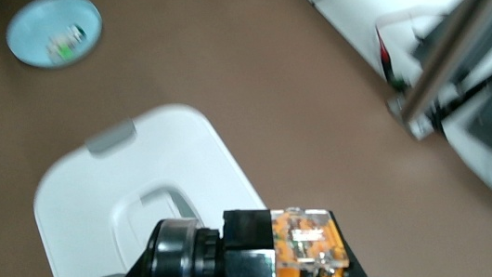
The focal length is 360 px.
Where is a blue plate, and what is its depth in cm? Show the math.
Pixel: (34, 38)
Endpoints: (9, 46), (100, 16)
Apparent size = sqrt((100 - 9)**2 + (46 - 16)**2) = 96 px
Actual size ~ 18.7 cm
Depth = focal length * actual size / apparent size = 360 * 18.7 / 96 = 70.1 cm
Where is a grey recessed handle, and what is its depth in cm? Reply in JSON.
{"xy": [175, 198], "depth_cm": 43.4}
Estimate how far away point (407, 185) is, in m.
0.604
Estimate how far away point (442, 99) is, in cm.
67.4
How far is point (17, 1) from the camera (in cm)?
80.3
